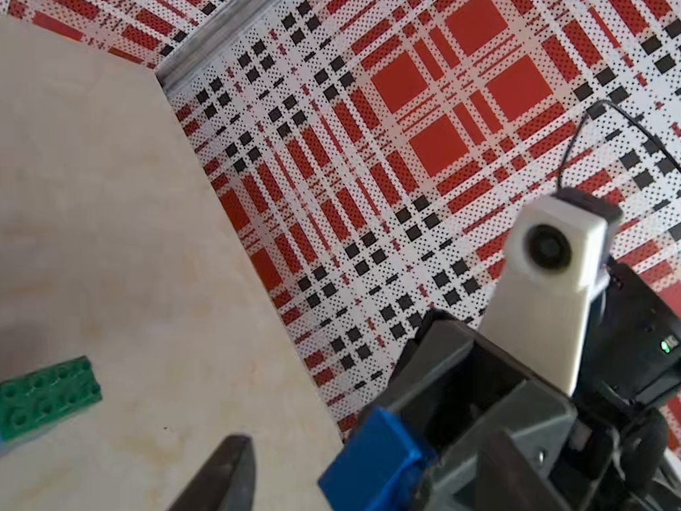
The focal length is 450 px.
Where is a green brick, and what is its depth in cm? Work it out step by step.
Position in the image: (38, 398)
Endpoints: (35, 371), (54, 422)
Span in the image = √((54 - 35)² + (422 - 371)²) = 54 px
Actual span ≈ 3.1 cm
Depth = focal length · actual span / span in the image = 450 · 3.1 / 54 = 25.8 cm
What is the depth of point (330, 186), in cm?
74.9
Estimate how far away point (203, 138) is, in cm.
81.6
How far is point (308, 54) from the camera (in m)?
0.76
